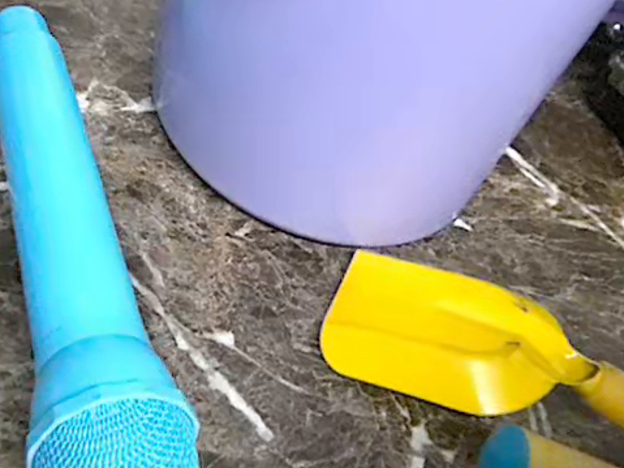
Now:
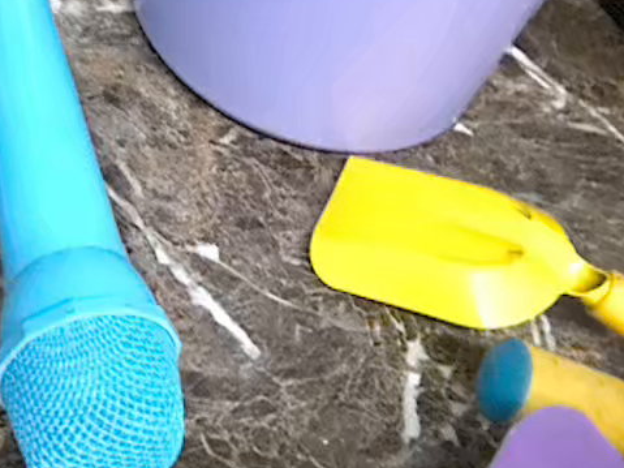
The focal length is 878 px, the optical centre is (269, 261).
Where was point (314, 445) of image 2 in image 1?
out of view
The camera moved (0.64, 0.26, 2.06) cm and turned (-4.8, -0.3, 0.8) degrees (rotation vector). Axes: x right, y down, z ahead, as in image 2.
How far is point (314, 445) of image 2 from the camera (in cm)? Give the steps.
Match in image 1: out of view, so can't triangulate
Depth by eye ≈ 26.9 cm
